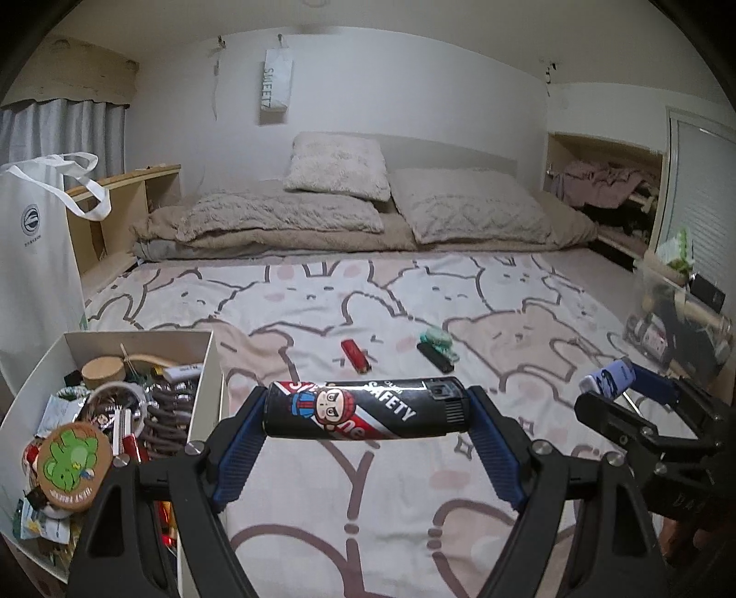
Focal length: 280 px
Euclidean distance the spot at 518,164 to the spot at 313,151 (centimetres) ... 114.2
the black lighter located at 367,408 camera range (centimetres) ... 10.2
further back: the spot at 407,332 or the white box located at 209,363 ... spot at 407,332
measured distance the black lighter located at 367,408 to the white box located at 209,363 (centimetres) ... 23.3
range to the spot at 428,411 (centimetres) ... 10.1
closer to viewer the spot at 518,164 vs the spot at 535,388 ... spot at 535,388
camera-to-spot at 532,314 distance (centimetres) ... 58.2
